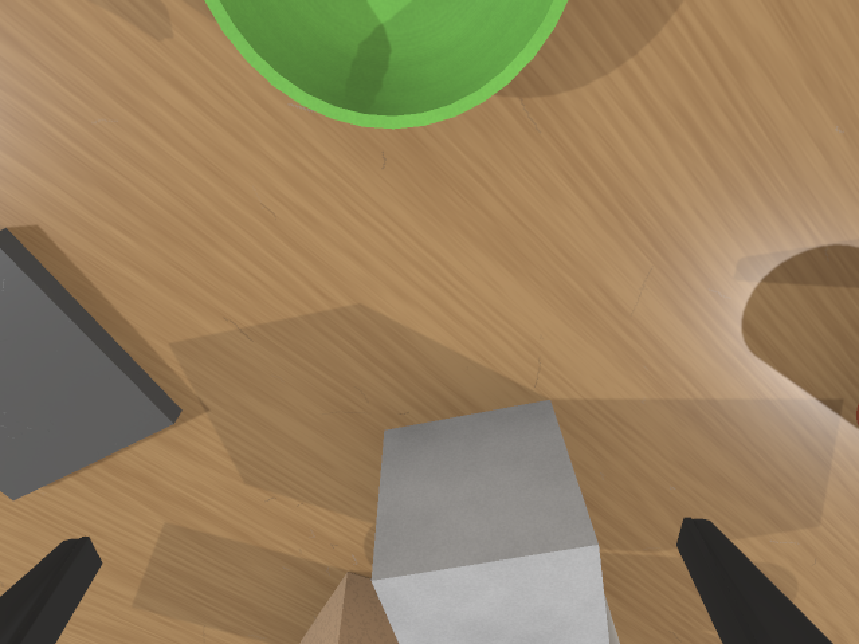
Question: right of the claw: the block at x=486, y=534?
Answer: Yes

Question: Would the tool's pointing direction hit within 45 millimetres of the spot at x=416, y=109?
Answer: No

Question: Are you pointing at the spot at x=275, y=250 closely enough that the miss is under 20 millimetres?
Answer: No

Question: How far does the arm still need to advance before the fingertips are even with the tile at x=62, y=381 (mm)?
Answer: 91 millimetres

